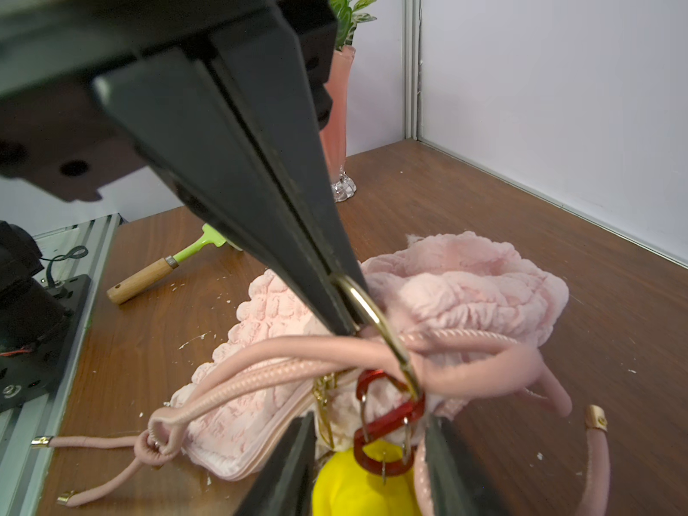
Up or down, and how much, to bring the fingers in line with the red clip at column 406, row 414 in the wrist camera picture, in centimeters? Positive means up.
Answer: 0.4
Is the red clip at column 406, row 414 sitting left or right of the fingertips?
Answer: right
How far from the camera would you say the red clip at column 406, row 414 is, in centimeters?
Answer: 9.4
